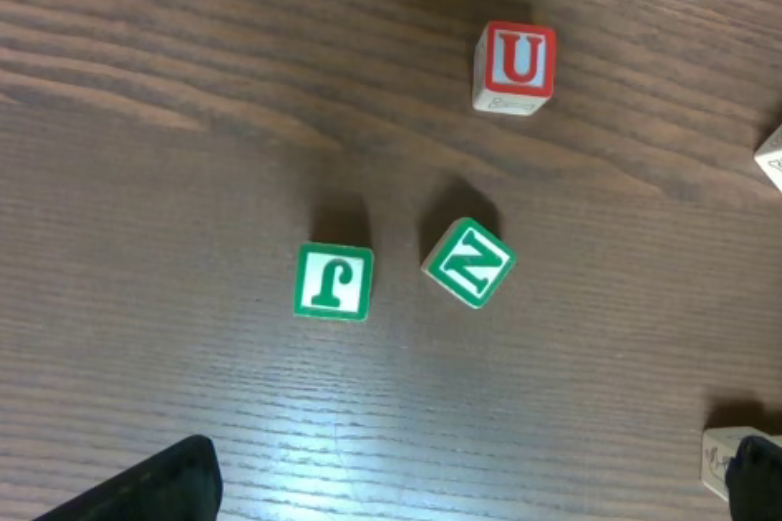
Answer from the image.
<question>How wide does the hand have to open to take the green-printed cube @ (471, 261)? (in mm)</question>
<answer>31 mm</answer>
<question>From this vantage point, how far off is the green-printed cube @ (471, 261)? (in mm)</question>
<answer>229 mm</answer>
